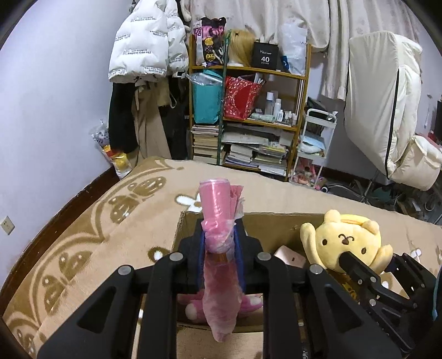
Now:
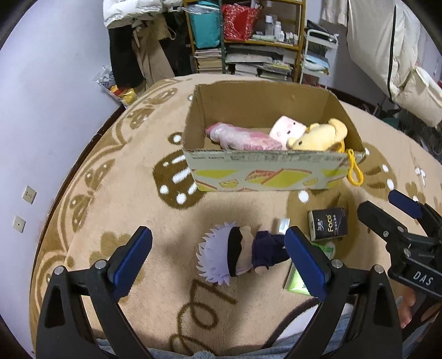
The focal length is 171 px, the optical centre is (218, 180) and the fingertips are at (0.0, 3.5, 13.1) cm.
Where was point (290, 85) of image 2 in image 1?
[292, 215]
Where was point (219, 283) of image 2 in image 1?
out of view
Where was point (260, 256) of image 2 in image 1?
out of view
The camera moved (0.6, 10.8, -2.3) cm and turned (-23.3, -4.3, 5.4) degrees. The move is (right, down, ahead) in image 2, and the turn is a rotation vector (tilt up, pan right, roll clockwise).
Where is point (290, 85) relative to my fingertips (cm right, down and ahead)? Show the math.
In image 1: (292, 215)
Lens distortion: too large to triangulate
Estimated depth: about 23.4 cm
Right of the camera: about 12.0 cm
Down from the camera: about -15.8 cm
From the fingertips = (right, down, depth) - fingertips = (12.0, -15.8, 23.4) - (0.0, 3.5, 13.1) = (12.0, -19.3, 10.3) cm
Would closing now pinch that exact spot? no
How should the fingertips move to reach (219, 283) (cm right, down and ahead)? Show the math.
In image 1: out of view, so can't triangulate
Estimated depth: about 17.1 cm
Right of the camera: about 0.1 cm
Down from the camera: about 12.0 cm
From the fingertips = (right, down, depth) - fingertips = (0.1, 12.0, 17.1) - (0.0, 3.5, 13.1) = (0.1, 8.5, 4.0) cm
Would closing now pinch that exact spot? no
